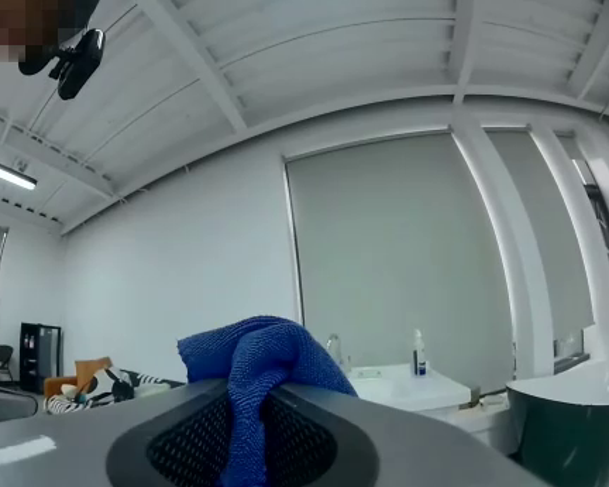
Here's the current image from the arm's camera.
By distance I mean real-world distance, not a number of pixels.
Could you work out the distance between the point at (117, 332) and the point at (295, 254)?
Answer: 1.97 metres.
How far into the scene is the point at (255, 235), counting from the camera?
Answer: 1.57 metres.
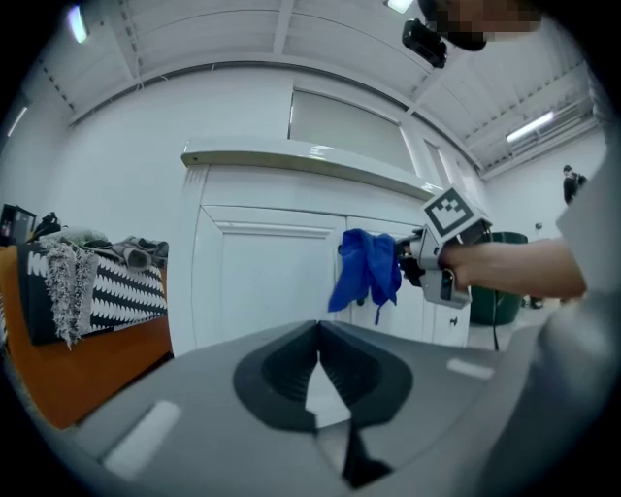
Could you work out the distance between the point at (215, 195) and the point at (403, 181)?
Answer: 0.43 metres.
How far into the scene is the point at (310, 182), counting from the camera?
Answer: 0.29 metres.
